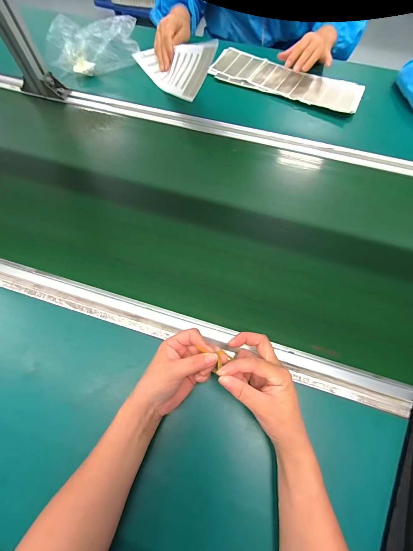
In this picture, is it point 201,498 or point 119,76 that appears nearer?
point 201,498

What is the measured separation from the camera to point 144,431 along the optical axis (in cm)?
33.1

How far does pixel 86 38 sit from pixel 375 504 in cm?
105.9

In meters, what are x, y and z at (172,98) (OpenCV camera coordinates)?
(-0.080, -0.418, 0.623)

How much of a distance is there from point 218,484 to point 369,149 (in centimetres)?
71.8

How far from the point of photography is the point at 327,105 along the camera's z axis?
1.990 feet

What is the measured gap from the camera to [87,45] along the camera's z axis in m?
0.66

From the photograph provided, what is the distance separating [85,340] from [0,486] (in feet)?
0.68

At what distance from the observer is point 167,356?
344 millimetres

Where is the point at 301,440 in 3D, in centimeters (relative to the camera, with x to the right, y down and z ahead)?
(10.9, 18.9, 30.1)

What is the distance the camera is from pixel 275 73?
658mm

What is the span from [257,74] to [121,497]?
2.826 ft

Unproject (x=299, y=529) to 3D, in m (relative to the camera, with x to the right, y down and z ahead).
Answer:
(0.102, 0.277, 0.287)

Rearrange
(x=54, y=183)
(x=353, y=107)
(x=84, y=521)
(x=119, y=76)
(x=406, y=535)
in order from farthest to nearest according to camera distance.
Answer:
(x=119, y=76)
(x=353, y=107)
(x=54, y=183)
(x=406, y=535)
(x=84, y=521)

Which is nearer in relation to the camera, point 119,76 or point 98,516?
point 98,516

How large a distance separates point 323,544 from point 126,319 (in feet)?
1.19

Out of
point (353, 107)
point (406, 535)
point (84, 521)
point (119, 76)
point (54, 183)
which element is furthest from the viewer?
point (119, 76)

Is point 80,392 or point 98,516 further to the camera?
point 80,392

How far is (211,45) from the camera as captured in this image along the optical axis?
1.604 ft

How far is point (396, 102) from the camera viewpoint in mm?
623

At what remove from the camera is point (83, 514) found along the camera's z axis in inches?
11.34

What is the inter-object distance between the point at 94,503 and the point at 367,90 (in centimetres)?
95.4

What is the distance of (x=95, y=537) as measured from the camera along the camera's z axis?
0.29 metres
